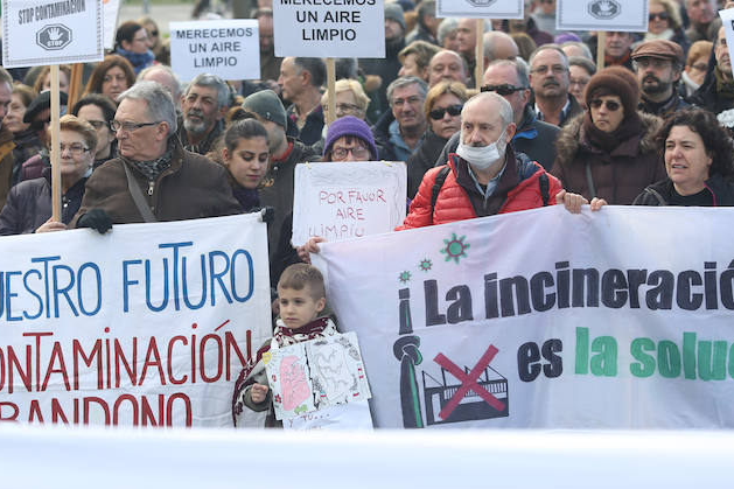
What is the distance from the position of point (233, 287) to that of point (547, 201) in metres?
1.28

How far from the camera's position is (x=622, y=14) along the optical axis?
16231mm

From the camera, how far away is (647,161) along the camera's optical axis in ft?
36.3

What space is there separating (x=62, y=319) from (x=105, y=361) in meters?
0.24

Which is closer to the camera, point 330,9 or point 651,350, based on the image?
point 651,350

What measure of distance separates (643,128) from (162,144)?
7.53 feet

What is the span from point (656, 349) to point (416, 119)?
4.46 metres

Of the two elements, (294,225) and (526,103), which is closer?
(294,225)

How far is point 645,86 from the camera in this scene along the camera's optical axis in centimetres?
1423

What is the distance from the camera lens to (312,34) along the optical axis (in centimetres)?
1316

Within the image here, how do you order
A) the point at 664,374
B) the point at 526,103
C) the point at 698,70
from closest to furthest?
the point at 664,374 < the point at 526,103 < the point at 698,70

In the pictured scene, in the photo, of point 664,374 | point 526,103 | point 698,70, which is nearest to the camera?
point 664,374

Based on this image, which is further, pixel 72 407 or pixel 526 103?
pixel 526 103

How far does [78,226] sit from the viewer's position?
33.0 feet

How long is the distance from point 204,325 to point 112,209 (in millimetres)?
588

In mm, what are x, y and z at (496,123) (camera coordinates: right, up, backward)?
(483, 452, -9580)

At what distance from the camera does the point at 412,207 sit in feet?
33.4

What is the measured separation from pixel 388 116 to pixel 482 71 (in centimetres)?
69

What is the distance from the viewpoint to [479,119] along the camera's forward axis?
31.4 feet

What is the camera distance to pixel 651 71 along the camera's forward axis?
14164 mm

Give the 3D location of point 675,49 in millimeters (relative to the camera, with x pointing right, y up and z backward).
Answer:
(1691, 1070, -14132)

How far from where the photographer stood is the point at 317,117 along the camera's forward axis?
14709mm

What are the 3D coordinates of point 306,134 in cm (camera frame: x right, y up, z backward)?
(-35, 63, -1467)
